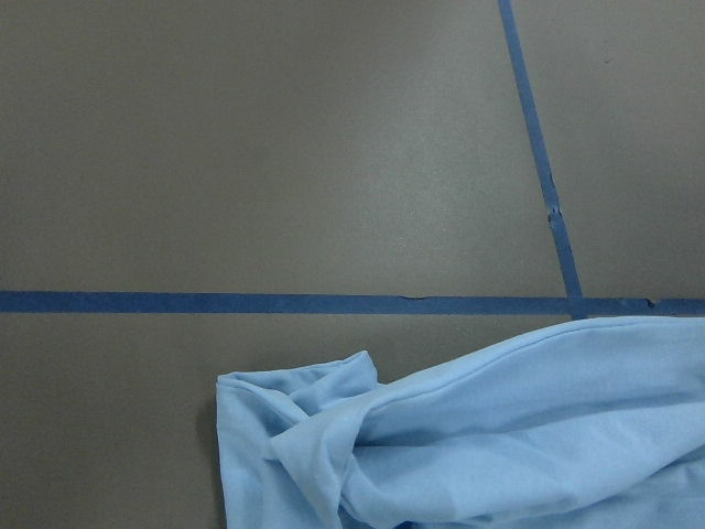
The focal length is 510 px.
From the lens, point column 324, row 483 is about 19.7 cm away.
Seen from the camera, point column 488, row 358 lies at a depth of 23.2 cm.
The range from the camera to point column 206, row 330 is 24.2 cm.
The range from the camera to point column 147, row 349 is 23.3 cm.
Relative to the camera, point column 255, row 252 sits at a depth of 26.2 cm.
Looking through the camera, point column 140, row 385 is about 22.7 cm away.
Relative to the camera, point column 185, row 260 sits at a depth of 25.3 cm.
